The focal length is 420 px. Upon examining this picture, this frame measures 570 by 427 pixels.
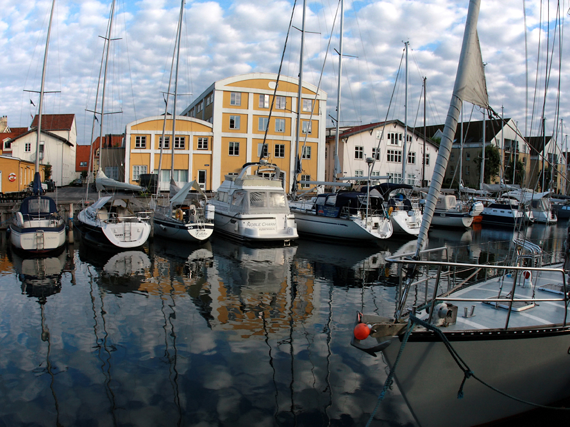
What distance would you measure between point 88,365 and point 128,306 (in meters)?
3.53

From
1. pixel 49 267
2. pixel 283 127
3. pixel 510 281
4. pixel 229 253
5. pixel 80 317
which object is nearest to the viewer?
pixel 510 281

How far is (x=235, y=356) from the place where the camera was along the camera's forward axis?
25.2 ft

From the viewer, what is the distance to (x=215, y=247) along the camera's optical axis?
67.9 feet

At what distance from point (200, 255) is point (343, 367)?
1228 cm

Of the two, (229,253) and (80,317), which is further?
(229,253)

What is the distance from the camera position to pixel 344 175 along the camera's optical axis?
46.0 metres

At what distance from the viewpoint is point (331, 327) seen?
934 cm

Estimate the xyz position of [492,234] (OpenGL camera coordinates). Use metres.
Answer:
(14.80, -1.50, -29.83)

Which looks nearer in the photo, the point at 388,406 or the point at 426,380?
the point at 426,380

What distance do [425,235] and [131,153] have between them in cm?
3900

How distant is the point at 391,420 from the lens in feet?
19.5

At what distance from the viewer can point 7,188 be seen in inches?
1394

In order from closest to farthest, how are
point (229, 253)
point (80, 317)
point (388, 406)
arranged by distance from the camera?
point (388, 406), point (80, 317), point (229, 253)

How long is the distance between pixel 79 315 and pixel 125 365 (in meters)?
3.47

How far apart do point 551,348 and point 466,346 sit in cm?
151

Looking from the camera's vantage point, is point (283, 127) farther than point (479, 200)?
Yes

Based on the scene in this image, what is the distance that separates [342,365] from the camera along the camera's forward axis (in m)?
7.44

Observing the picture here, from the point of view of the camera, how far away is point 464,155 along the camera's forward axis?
194 ft

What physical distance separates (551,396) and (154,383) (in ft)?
19.7

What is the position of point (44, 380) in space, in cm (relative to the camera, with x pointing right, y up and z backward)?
(-387, -269, -670)

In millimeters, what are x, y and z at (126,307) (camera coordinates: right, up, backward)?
(-4022, -2392, -10586)

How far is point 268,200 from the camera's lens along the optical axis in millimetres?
22309
